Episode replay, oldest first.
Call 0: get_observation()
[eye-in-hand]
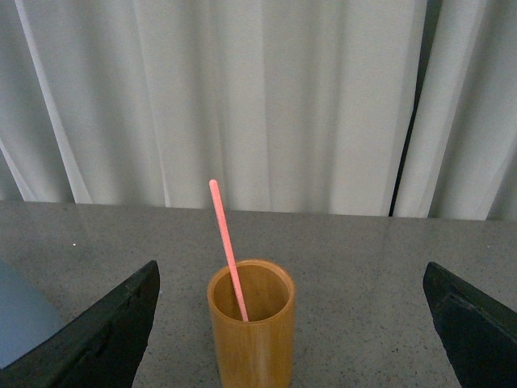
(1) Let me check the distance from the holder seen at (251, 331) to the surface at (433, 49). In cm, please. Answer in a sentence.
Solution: Measured point to point, the holder seen at (251, 331) and the surface at (433, 49) are 49.3 cm apart.
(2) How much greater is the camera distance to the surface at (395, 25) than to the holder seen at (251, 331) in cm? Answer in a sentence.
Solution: Along the depth axis, the surface at (395, 25) lies beyond the holder seen at (251, 331) by 19.8 cm.
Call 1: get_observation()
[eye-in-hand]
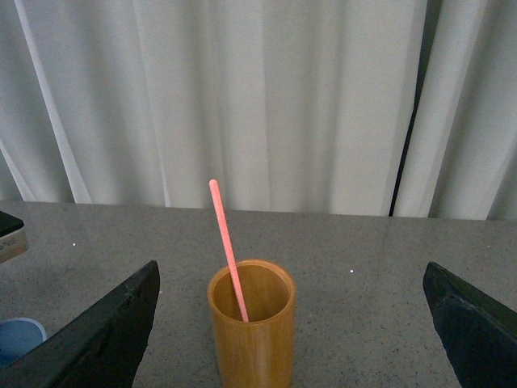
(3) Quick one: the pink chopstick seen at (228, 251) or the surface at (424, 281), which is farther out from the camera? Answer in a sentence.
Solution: Of the surface at (424, 281) and the pink chopstick seen at (228, 251), the one sitting further away is the pink chopstick seen at (228, 251).
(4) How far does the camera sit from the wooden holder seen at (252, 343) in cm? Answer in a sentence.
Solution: The distance between the lens and the wooden holder seen at (252, 343) is 26.6 cm.
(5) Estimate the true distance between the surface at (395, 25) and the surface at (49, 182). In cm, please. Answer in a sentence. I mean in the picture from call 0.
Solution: The surface at (395, 25) and the surface at (49, 182) sit about 70.2 cm from each other.
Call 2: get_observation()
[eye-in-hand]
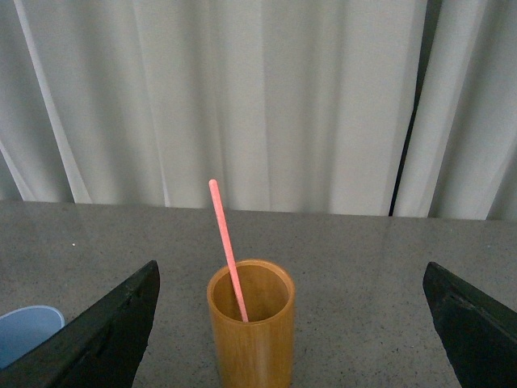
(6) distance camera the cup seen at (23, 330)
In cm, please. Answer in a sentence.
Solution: The cup seen at (23, 330) lies at roughly 29.9 cm from the camera.
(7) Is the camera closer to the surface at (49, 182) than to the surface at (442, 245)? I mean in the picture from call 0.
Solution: no
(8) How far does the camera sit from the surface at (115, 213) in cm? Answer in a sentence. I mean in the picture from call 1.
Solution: As far as I can tell, the surface at (115, 213) is 64.0 cm from the camera.
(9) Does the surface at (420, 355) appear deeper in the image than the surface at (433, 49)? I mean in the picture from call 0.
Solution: no
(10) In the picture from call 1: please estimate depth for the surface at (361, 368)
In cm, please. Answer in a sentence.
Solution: The distance between the lens and the surface at (361, 368) is 35.5 cm.
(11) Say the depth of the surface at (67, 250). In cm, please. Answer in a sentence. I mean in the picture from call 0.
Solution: The camera is separated from the surface at (67, 250) by 54.4 cm.
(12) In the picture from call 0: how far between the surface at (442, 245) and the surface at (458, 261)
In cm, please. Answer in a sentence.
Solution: In the real scene, the surface at (442, 245) and the surface at (458, 261) are separated by 4.1 cm, point to point.
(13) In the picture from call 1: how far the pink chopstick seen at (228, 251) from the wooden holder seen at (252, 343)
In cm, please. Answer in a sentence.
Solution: The distance separating the pink chopstick seen at (228, 251) and the wooden holder seen at (252, 343) is roughly 8.4 cm.
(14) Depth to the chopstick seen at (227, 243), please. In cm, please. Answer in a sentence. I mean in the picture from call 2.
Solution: Relative to the camera, the chopstick seen at (227, 243) sits at a depth of 30.5 cm.
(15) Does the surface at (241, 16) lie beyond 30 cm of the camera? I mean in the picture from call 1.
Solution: yes
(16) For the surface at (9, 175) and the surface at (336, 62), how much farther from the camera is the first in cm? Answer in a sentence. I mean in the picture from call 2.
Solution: Behind the surface at (336, 62), at a greater camera distance, sits the surface at (9, 175), by 15.7 cm.
